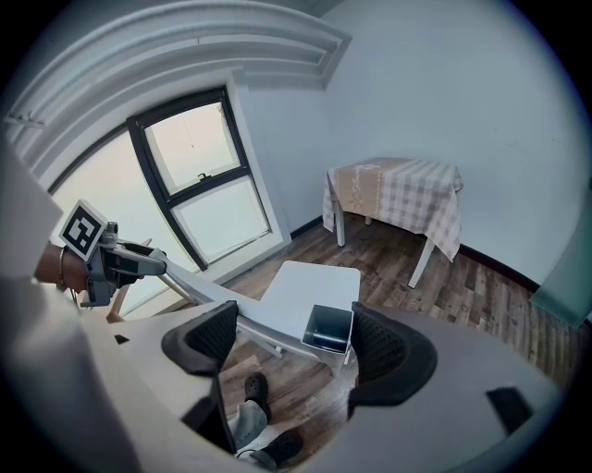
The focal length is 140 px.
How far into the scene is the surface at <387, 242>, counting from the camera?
It's about 123.0 cm away.

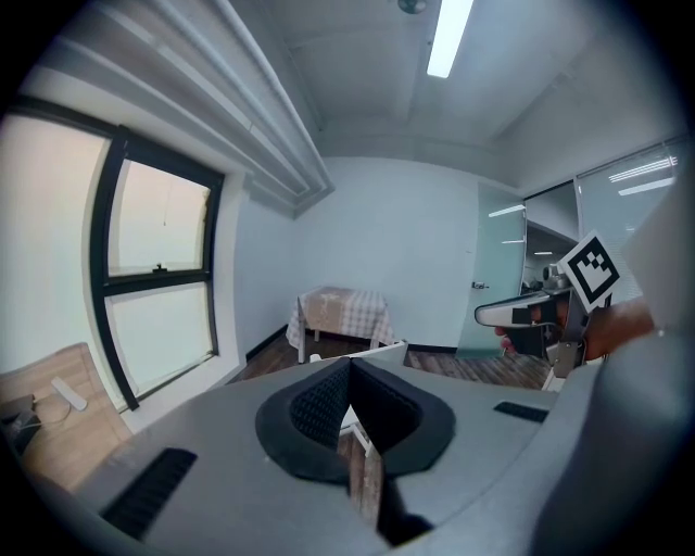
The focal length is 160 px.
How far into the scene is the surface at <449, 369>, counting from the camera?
It's about 160.4 cm away.

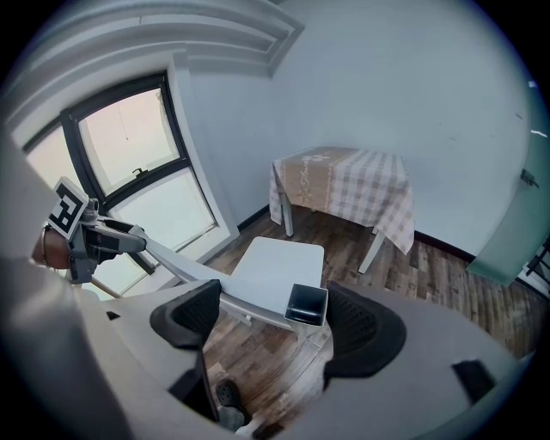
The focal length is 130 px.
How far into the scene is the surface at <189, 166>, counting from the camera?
It's about 106.4 cm away.

